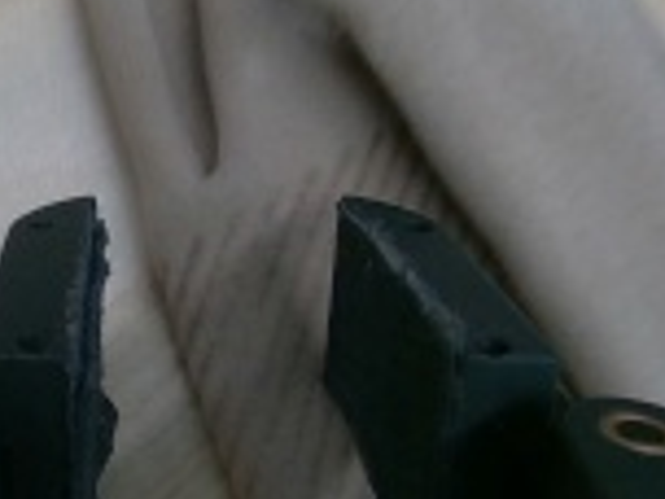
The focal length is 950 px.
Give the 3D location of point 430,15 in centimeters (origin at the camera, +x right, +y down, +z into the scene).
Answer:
(1.1, -2.9, 11.9)

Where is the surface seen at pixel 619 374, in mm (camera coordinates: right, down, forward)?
(29, 13, 107)

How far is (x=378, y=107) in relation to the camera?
0.12m

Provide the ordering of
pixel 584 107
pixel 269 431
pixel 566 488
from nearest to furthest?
1. pixel 566 488
2. pixel 269 431
3. pixel 584 107

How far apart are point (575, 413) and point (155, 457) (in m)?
0.06

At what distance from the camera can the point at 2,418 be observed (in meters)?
0.07

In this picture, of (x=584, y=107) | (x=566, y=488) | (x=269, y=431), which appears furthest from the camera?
(x=584, y=107)

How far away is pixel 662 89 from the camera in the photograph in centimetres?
13.2

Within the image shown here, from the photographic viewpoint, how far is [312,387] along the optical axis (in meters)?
0.10

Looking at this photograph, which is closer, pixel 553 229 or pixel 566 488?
pixel 566 488

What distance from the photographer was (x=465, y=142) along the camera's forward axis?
0.11 metres

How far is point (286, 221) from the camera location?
0.11 metres

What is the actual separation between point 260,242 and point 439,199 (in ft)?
0.08

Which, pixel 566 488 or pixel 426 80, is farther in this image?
pixel 426 80

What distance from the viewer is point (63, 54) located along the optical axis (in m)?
0.13

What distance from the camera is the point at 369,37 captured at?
0.381ft

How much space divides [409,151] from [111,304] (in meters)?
0.04

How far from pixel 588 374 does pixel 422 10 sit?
0.05 meters

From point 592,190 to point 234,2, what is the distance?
1.92 inches

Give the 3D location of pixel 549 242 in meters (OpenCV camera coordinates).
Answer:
(0.023, -0.001, 0.110)

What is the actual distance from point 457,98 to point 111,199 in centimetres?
4.3

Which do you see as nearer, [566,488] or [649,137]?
[566,488]

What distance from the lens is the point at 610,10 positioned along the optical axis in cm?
14.2
